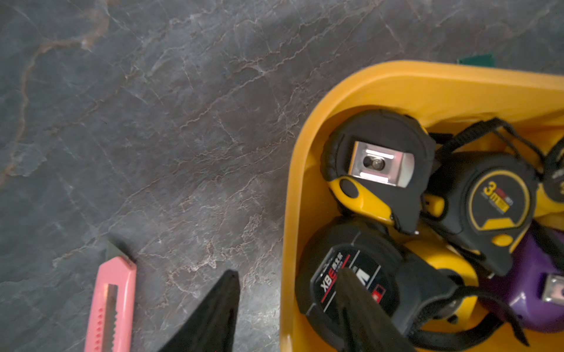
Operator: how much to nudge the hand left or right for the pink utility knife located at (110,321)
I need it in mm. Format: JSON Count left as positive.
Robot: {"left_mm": 121}
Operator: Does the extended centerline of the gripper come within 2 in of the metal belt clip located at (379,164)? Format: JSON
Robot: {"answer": false}
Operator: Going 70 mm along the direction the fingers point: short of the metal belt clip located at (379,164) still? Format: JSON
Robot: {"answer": false}
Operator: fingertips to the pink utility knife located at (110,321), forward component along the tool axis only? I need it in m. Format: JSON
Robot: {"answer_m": 0.016}
